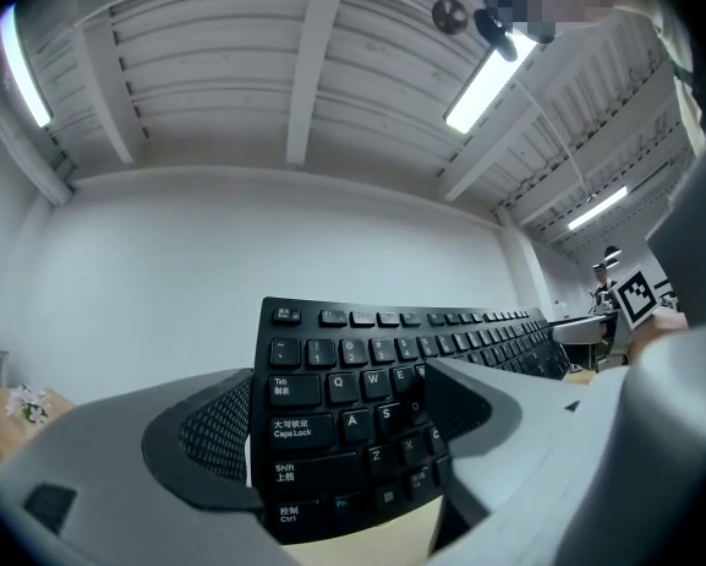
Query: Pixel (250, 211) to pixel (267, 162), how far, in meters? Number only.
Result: 0.488
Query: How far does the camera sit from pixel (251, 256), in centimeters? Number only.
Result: 113.2
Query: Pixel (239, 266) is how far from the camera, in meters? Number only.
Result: 1.086
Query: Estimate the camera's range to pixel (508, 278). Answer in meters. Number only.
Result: 2.185
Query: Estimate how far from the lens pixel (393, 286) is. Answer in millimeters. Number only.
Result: 1449
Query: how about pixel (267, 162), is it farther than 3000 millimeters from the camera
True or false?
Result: False.
